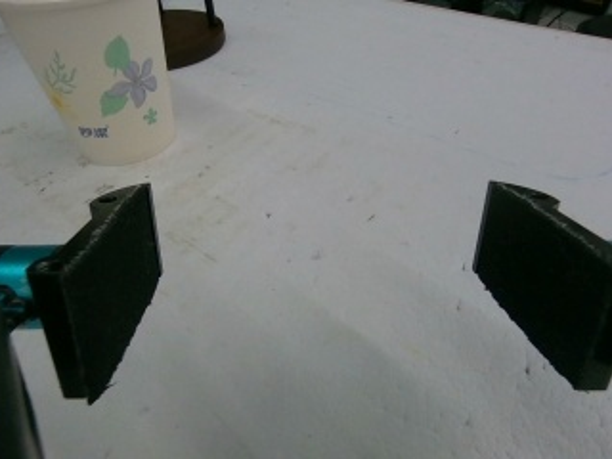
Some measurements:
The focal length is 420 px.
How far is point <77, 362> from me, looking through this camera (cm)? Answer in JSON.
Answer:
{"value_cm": 6.8}
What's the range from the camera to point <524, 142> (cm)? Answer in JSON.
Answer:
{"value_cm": 22.2}
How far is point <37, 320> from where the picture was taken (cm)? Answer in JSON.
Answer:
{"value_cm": 7.2}
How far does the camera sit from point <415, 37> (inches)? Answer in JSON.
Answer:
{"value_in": 13.0}
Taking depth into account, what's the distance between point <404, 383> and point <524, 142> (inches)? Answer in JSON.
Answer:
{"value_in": 6.2}
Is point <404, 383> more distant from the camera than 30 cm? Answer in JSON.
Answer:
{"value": false}
